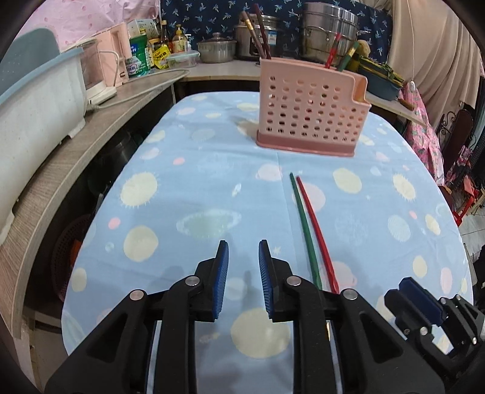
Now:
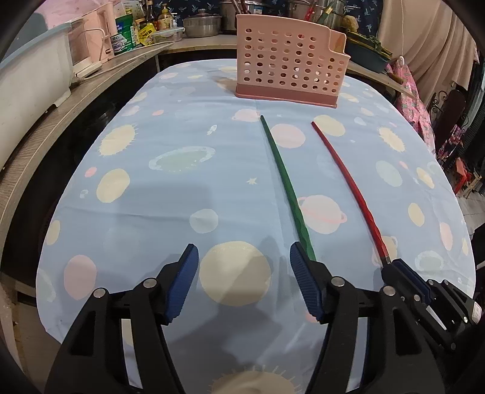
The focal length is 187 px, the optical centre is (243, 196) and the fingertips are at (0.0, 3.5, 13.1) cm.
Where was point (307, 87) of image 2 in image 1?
[328, 138]
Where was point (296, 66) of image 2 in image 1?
[319, 118]
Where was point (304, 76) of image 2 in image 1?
[326, 127]
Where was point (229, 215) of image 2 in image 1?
[256, 283]
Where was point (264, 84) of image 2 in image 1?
[286, 135]
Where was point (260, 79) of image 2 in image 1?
[282, 130]
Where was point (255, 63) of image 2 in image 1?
[278, 114]
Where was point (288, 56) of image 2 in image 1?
[312, 108]
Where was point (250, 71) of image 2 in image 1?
[273, 121]
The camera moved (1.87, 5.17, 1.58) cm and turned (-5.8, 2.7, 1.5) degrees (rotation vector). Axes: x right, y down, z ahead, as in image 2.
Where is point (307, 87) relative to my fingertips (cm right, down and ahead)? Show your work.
Same point in image 1: (328, 138)
Lens distortion: too large to triangulate
Depth by eye ~ 25.5 cm
Right of the camera ~ 10.6 cm
Down from the camera ~ -17.9 cm
Offset = (right, down, depth) - fingertips = (10.6, -17.9, 25.5) - (0.0, 3.5, 13.1) = (10.6, -21.4, 12.4) cm
If I closed now, would that point be between the fingertips? no
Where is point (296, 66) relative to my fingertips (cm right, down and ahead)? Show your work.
Same point in image 1: (319, 118)
Lens distortion: too large to triangulate
Depth by eye ~ 22.7 cm
Right of the camera ~ 8.2 cm
Down from the camera ~ -19.9 cm
Offset = (right, down, depth) - fingertips = (8.2, -19.9, 22.7) - (0.0, 3.5, 13.1) = (8.2, -23.4, 9.6) cm
If I closed now, would that point be between the fingertips? no
